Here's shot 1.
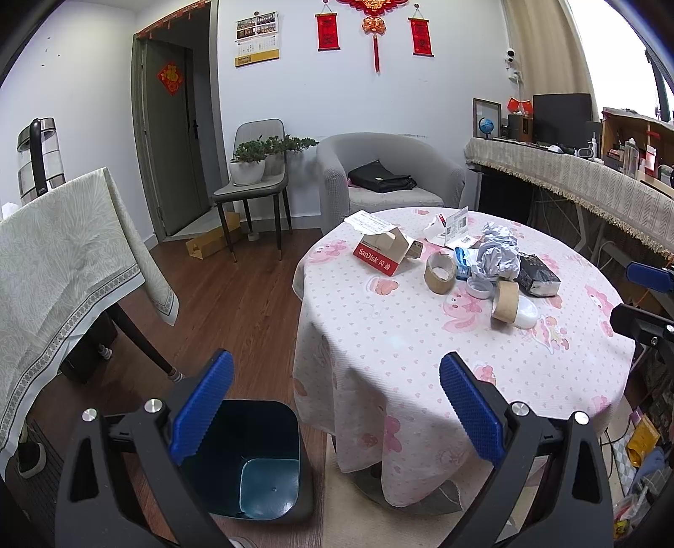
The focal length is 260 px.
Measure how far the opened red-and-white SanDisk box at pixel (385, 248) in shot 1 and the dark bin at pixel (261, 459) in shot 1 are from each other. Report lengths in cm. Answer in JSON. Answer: {"answer_cm": 60}
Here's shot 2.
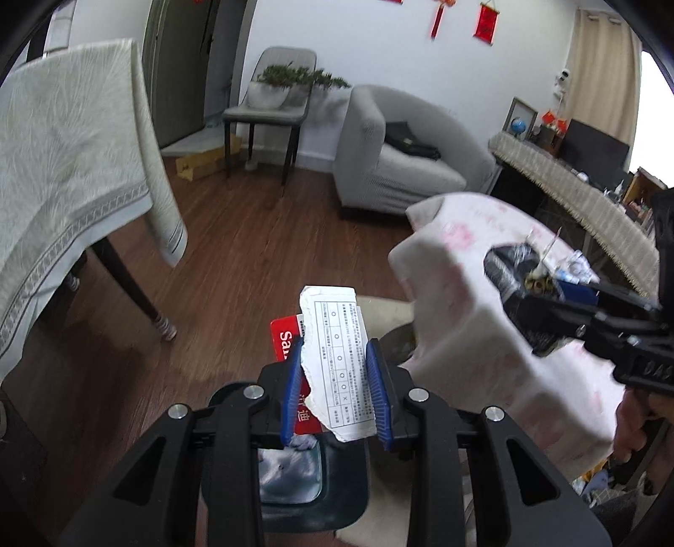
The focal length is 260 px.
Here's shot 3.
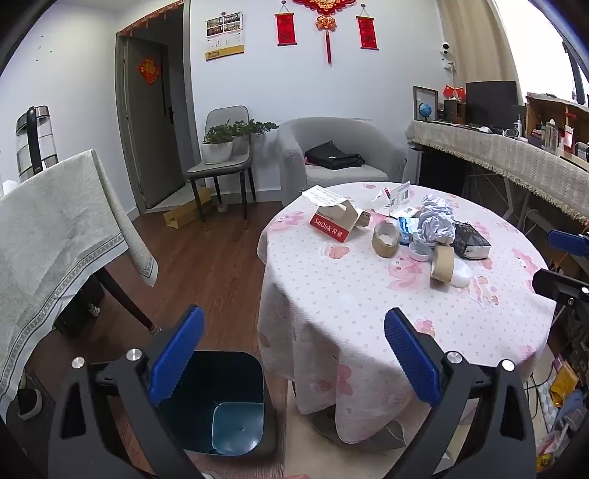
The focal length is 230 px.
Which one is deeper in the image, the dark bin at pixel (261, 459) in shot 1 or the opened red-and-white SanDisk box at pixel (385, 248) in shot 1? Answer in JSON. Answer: {"answer": "dark bin"}
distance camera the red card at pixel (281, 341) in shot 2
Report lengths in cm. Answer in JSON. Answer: {"answer_cm": 13}
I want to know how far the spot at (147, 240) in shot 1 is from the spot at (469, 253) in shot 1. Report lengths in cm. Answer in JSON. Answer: {"answer_cm": 239}
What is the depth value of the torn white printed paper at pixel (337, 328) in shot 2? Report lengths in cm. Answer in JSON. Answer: {"answer_cm": 12}
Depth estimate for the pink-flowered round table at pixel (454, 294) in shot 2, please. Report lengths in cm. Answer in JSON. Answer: {"answer_cm": 24}
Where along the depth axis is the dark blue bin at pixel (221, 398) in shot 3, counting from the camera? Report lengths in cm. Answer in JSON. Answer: {"answer_cm": 53}
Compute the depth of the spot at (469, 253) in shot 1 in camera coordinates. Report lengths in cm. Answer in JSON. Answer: {"answer_cm": 30}
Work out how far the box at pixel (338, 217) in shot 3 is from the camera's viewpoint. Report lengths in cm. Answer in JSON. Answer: {"answer_cm": 31}
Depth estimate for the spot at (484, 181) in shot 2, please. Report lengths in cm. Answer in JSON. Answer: {"answer_cm": 105}
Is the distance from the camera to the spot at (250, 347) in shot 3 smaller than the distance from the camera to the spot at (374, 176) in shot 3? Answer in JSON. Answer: {"answer": true}
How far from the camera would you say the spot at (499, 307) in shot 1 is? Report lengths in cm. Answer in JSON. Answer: {"answer_cm": 19}
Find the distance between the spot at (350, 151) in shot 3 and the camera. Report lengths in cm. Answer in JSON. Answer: {"answer_cm": 143}
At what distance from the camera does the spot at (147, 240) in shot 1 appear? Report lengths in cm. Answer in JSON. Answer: {"answer_cm": 182}
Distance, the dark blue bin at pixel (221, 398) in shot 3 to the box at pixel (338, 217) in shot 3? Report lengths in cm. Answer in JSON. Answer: {"answer_cm": 60}
